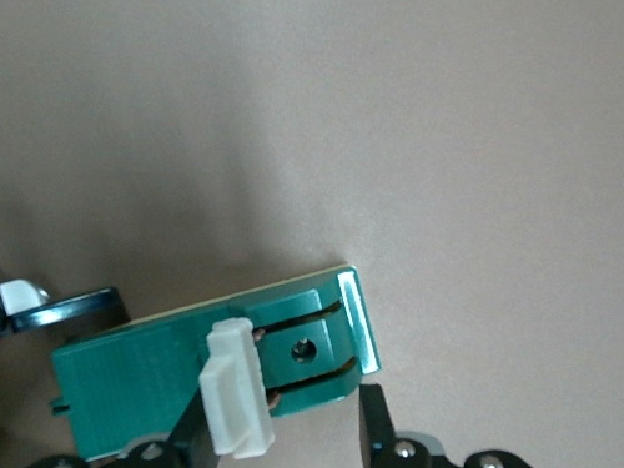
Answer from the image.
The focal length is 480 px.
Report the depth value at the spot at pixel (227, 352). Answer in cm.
14.1 centimetres.
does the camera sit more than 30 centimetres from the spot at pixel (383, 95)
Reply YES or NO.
NO.
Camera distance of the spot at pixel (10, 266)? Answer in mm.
203 millimetres.
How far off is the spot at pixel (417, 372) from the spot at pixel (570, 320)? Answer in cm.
7.9 centimetres.
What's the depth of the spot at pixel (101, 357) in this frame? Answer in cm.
17.8 centimetres.
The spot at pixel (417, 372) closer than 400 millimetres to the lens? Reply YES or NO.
YES.
